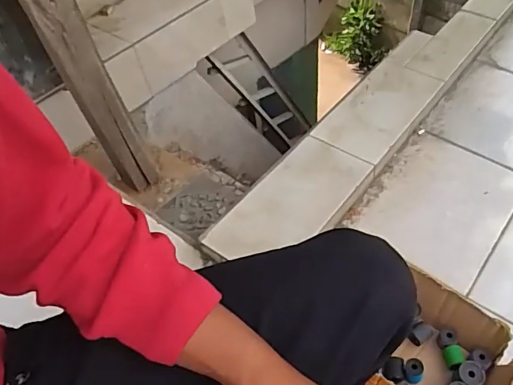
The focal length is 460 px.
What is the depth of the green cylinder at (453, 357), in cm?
84.4
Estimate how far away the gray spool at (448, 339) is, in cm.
86.2
